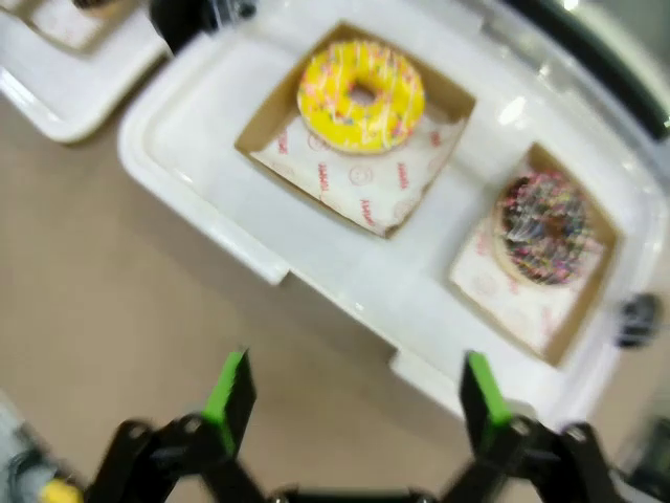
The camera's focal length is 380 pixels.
What distance separates the yellow donut at column 361, row 94 from the camera? Use millimeters. Approximately 281 millimeters.
depth of the spot at column 215, row 319
Use millimeters. Approximately 275 millimeters.
What's the distance from my viewpoint to the spot at column 314, row 37? Use millimeters. Approximately 289 millimeters.
Depth reading at the spot at column 516, row 117? Use millimeters. Approximately 298 millimeters.
How far does the camera sit from the spot at column 493, row 367? Use millimeters. Approximately 279 millimeters.
